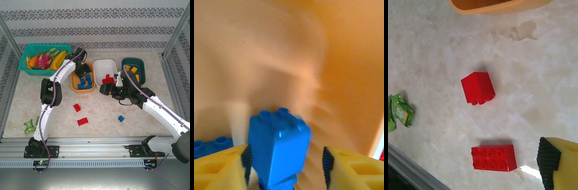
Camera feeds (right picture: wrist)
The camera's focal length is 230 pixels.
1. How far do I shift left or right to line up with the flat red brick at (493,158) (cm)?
4.8 centimeters to the right.
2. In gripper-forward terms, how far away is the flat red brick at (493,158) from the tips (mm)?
155 millimeters.
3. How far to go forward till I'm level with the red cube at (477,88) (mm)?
210 millimeters.
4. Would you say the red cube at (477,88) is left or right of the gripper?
Right.
